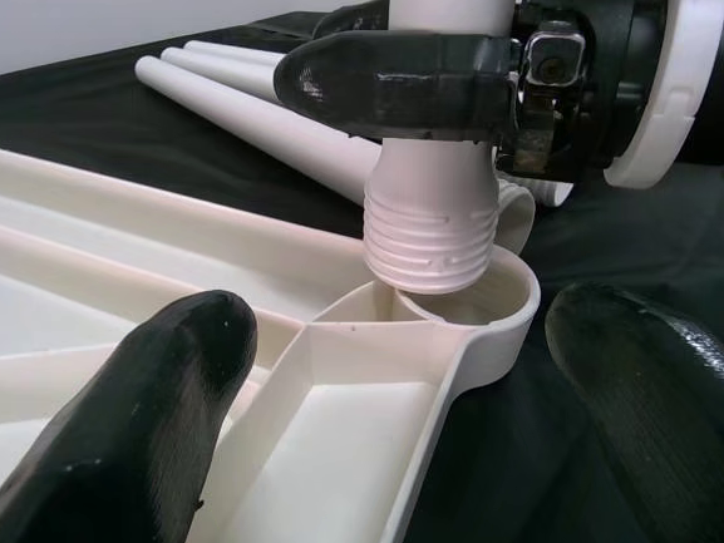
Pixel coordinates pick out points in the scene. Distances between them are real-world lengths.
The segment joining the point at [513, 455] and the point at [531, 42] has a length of 0.116 m.
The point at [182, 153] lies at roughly 0.343 m from the camera.
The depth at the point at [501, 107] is 0.116 m.
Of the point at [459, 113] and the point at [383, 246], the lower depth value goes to the point at [459, 113].
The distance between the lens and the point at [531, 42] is 0.111 m.
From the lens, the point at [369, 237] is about 0.168 m away.
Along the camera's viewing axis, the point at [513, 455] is 0.155 m out.
